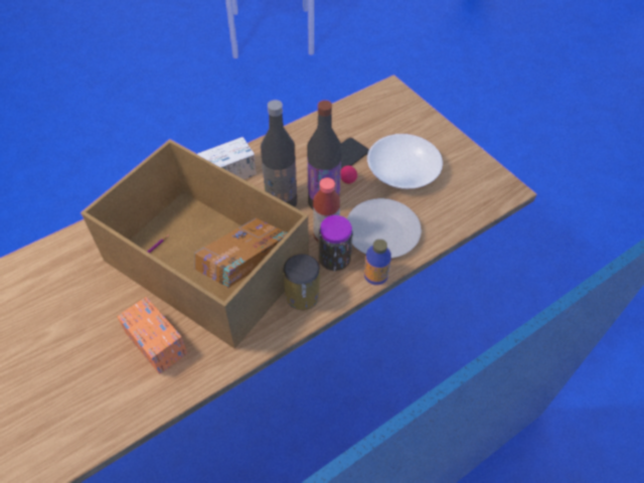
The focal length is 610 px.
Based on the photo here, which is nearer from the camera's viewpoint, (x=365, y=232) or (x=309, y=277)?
(x=309, y=277)

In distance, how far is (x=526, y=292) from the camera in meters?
2.267

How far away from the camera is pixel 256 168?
61.08 inches

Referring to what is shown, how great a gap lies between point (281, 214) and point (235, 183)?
0.400 feet

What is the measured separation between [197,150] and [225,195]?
1.386 metres

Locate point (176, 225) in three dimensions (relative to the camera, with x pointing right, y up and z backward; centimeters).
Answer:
(-34.0, 3.6, -143.6)

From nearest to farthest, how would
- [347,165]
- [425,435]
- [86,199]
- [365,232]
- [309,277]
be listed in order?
1. [425,435]
2. [309,277]
3. [365,232]
4. [347,165]
5. [86,199]

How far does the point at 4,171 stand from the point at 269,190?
1726 millimetres

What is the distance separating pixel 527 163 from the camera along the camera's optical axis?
8.726 feet

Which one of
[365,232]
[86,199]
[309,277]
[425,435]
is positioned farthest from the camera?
[86,199]

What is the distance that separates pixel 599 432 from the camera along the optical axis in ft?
6.414

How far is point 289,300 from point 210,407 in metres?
0.869

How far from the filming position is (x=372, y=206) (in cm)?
146.1

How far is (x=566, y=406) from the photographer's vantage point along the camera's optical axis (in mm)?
2006

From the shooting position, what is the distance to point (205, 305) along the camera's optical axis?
117.2cm

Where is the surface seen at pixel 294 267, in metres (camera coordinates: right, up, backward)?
(-0.056, -0.052, -1.239)

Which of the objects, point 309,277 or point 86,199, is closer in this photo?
point 309,277

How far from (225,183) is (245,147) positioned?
0.183 meters

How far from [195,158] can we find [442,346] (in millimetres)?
1182

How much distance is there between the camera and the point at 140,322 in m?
1.203

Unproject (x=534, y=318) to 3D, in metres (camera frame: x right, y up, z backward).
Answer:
(0.351, -0.127, -1.015)

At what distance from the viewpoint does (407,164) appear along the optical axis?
1.558 m
